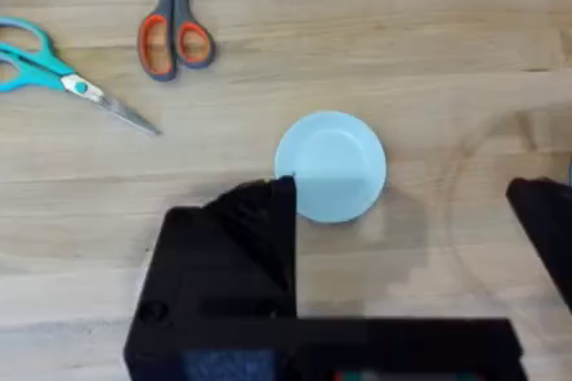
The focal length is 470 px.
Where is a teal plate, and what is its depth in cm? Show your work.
Position in the image: (330, 149)
Edge pixels: (303, 119), (361, 213)
Apparent span = √((361 - 303)² + (213 - 119)²) = 110 px
True span ≈ 11.4 cm
Distance from the camera = focal length × true span / apparent span = 470 × 11.4 / 110 = 48.7 cm
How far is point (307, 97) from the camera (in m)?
0.50
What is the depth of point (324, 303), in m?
0.47
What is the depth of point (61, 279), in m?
0.46
